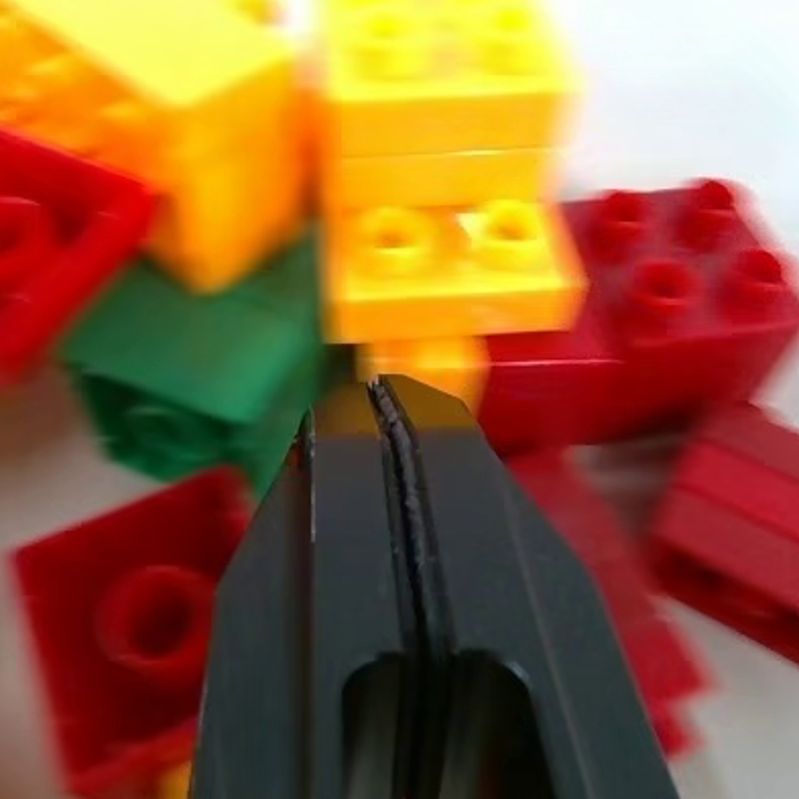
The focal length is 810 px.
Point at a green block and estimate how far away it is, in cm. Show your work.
Location: (194, 383)
Edge pixels: (82, 396), (327, 356)
Size in pixels = sqrt((327 - 82)^2 + (396 - 356)^2) = 248 px
Actual size: about 3.4 cm
Distance from the camera = focal length * actual size / size in pixels = 810 * 3.4 / 248 = 11.1 cm
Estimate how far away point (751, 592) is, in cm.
10.5
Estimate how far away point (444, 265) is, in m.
0.106
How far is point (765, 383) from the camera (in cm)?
12.2
